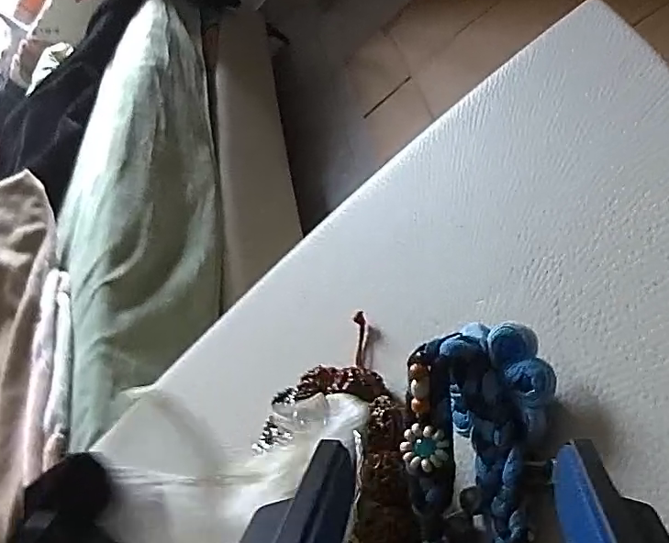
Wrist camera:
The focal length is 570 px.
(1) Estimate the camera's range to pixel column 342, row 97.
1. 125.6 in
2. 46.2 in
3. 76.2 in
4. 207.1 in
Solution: 2
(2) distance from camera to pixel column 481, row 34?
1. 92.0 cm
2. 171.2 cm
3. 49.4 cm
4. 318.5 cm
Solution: 1
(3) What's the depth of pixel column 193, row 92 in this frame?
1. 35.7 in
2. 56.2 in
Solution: 1
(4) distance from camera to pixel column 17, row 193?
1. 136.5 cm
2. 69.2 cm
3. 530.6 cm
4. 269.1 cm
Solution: 2
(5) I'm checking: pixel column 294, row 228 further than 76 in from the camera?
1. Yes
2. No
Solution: 2
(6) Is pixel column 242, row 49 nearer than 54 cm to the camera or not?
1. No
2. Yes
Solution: 1
